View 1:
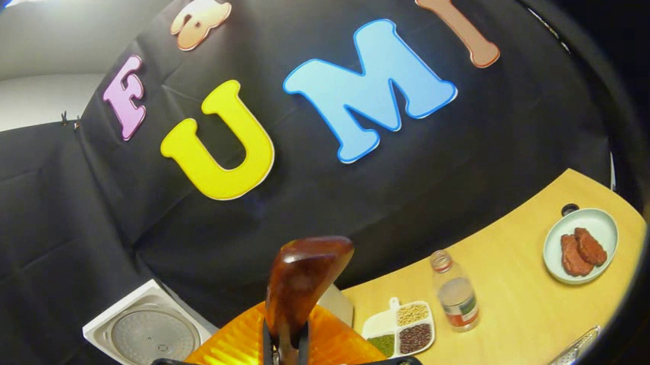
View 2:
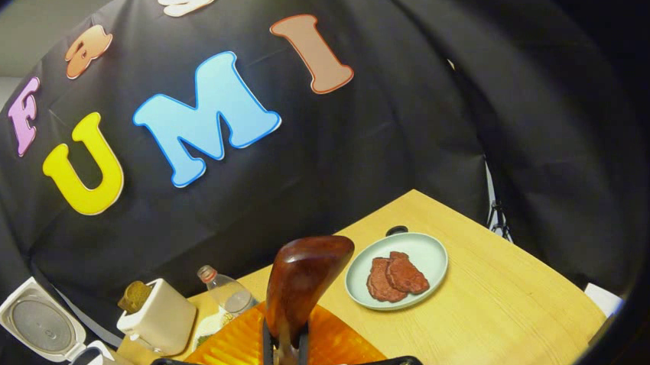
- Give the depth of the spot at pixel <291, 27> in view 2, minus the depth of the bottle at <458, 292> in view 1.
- 11.5 inches
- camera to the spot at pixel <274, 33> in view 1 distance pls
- 21.9 inches
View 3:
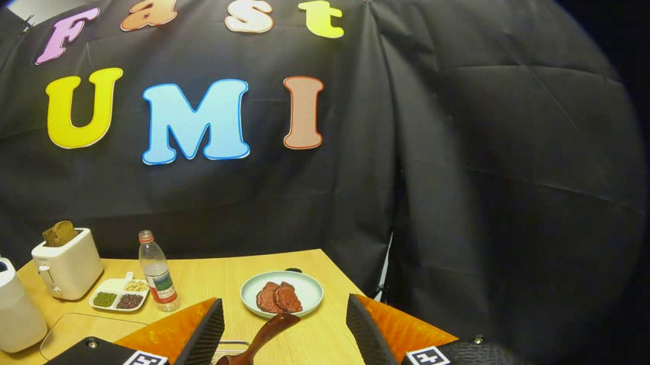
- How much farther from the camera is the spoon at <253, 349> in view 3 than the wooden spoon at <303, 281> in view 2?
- 6.0 inches
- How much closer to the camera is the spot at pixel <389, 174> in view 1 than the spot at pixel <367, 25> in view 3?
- 11.0 inches
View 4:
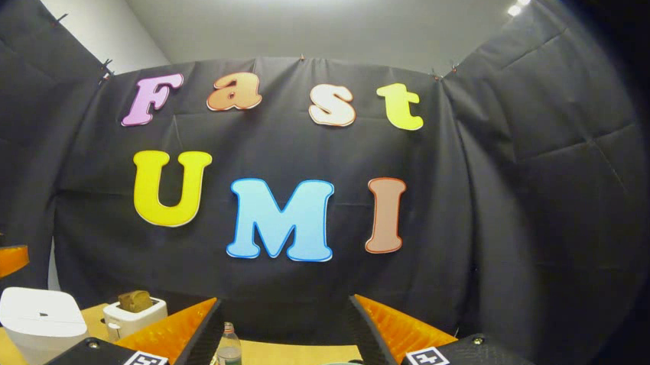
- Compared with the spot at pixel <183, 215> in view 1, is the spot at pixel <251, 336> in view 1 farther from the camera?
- No
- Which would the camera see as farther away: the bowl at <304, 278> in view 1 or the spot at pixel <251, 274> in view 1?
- The spot at pixel <251, 274> in view 1
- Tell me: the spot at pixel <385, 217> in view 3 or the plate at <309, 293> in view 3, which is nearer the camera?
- The plate at <309, 293> in view 3
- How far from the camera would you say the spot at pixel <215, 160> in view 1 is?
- 26.2 inches
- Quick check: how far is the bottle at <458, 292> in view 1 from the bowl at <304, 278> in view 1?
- 13.6 inches
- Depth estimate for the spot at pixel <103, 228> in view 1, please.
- 28.4 inches
